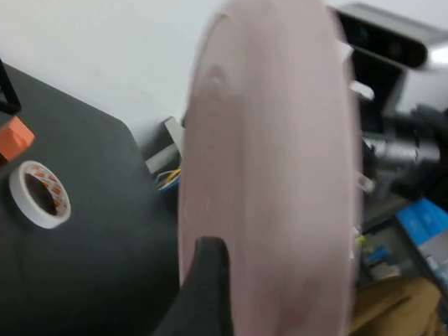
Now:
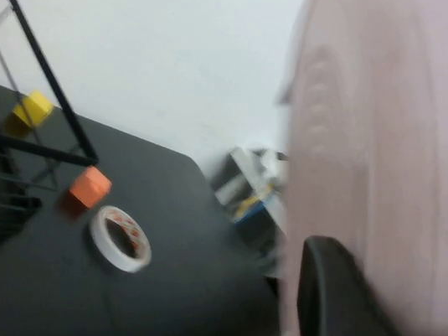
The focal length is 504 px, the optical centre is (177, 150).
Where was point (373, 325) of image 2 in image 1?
on the gripper
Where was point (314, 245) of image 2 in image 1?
on the gripper
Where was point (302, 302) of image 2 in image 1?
on the gripper
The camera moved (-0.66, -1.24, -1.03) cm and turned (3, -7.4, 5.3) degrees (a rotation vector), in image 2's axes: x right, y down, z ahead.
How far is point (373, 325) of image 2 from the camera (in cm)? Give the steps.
Match in image 1: it moves with the camera, so can't triangulate
Estimated depth: about 7.6 cm
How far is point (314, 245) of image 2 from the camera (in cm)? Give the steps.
Match in image 1: it moves with the camera, so can't triangulate
Estimated depth: about 10.7 cm
